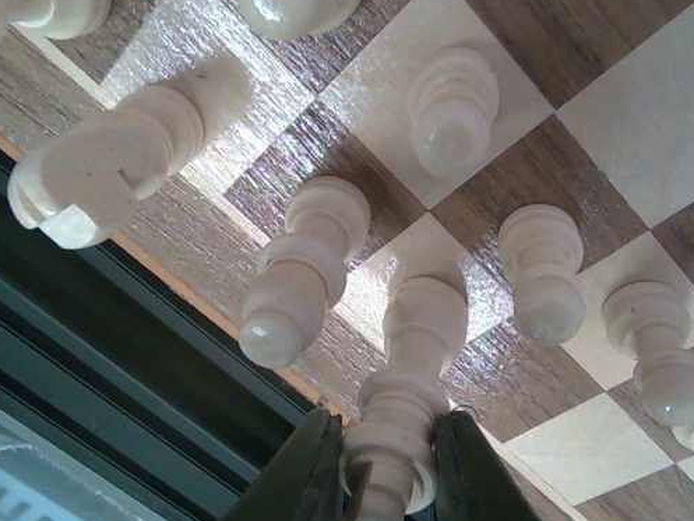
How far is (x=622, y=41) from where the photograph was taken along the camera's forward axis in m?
0.085

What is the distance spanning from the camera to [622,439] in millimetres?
130

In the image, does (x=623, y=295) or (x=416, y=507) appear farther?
(x=623, y=295)

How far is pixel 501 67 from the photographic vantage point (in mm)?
91

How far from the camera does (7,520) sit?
0.249 metres

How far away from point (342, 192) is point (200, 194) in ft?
0.105

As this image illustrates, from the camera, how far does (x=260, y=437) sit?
0.209 m

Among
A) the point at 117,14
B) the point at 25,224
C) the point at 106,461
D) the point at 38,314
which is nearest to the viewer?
the point at 25,224

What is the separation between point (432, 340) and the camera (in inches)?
4.06

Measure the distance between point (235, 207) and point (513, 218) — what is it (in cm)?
5.7

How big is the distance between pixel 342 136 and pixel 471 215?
0.029m

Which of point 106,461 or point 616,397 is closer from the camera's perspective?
point 616,397

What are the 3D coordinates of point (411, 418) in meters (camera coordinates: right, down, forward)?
(0.010, 0.025, 0.087)

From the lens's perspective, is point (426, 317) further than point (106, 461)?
No

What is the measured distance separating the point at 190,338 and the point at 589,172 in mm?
153

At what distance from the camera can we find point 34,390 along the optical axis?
0.202 meters

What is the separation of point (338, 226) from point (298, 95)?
25 mm

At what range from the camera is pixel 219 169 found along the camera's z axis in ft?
0.367

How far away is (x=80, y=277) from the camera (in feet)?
0.628

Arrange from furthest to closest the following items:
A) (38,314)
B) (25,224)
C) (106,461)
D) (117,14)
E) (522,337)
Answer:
(106,461) → (38,314) → (522,337) → (117,14) → (25,224)

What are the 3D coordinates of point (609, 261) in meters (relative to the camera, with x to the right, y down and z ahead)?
(0.052, 0.000, 0.106)

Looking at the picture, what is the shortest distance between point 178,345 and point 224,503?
6.6 centimetres

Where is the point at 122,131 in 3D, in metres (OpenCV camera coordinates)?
(-0.036, -0.020, 0.089)
